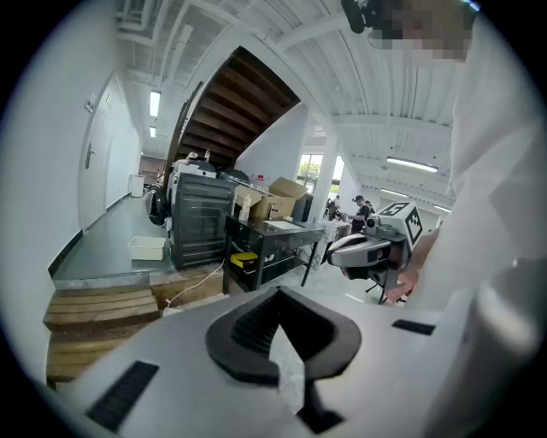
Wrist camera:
depth of the surface at (275, 151)
In meters, please. Format: JSON
Answer:
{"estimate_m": 2.10}
depth of the surface at (225, 276)
In meters, please. Format: JSON
Answer:
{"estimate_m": 1.21}
depth of the machine seen at (197, 218)
In meters, please. Format: JSON
Answer:
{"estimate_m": 1.02}
depth of the surface at (230, 161)
In meters, please. Format: JSON
Answer:
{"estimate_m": 2.81}
depth of the surface at (293, 136)
In meters, please. Format: JSON
Answer:
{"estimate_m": 1.89}
depth of the surface at (285, 150)
In meters, please. Format: JSON
Answer:
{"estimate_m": 2.00}
What is the depth value of the surface at (252, 213) (meters)? Format: JSON
Answer:
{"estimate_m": 1.41}
Measure how far the surface at (293, 136) and the machine seen at (197, 218) are from each other. In meters, please. Format: JSON
Answer:
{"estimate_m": 1.88}
